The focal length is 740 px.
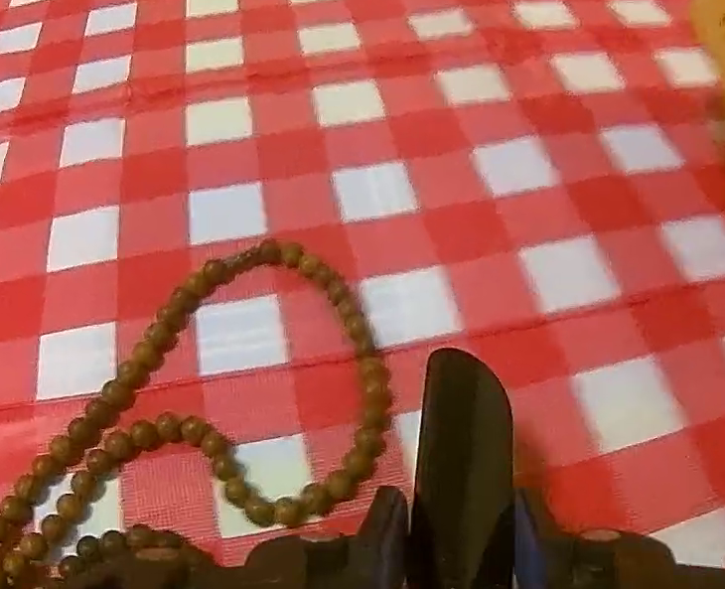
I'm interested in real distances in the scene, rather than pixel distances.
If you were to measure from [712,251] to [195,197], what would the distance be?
0.189 m

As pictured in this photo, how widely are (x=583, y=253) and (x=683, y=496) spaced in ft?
0.302

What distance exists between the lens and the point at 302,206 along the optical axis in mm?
263

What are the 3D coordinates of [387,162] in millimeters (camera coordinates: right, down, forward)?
(9, -50, 277)

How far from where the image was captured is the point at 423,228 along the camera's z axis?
0.833 feet

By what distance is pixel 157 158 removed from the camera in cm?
28.2

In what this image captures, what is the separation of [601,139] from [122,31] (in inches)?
9.38

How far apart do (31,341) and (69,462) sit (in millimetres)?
50

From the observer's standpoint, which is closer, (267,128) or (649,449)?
(649,449)

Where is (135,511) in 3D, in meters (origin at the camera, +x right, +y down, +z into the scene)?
(-0.063, 0.058, 0.191)

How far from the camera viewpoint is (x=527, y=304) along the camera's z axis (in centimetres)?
23.1

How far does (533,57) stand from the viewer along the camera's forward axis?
319 mm

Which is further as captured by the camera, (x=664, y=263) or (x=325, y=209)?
(x=325, y=209)

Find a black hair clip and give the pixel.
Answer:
(456, 488)

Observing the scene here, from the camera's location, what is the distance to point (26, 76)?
1.067 feet

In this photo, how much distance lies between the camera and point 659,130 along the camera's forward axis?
0.934ft

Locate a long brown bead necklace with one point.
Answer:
(165,429)

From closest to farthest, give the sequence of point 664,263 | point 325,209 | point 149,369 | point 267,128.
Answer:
point 149,369 < point 664,263 < point 325,209 < point 267,128

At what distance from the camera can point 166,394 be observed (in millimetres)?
214
